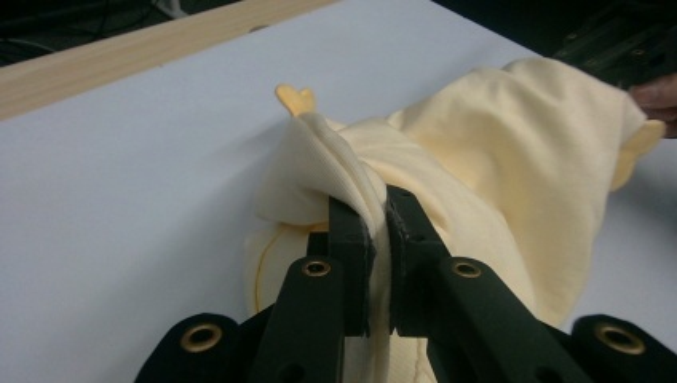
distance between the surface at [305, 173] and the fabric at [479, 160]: 4.5 inches
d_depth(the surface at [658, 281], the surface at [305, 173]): 5.3 inches
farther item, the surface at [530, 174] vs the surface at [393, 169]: the surface at [530, 174]
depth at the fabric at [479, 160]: 7.6 inches
